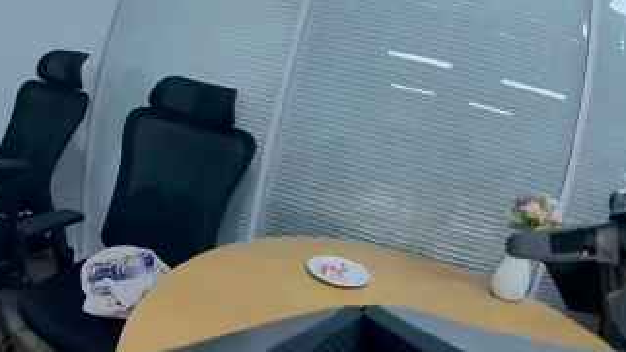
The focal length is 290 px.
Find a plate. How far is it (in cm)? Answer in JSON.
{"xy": [341, 273], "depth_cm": 67.6}
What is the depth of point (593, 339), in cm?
53.2
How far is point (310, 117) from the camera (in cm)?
107.9
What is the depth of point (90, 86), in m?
1.26
